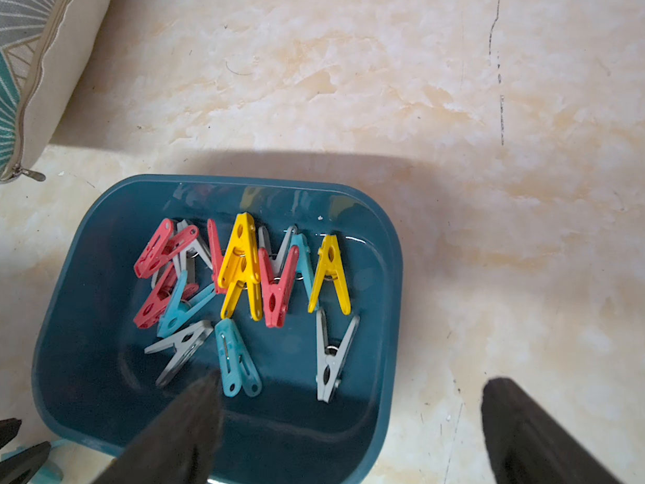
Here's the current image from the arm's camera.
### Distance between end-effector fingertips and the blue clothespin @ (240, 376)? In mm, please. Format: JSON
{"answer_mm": 180}

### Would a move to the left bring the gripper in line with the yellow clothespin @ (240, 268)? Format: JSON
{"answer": true}

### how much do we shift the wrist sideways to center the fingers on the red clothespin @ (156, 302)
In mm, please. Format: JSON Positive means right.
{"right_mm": -156}

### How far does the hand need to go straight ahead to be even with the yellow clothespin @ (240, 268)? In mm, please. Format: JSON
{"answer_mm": 159}

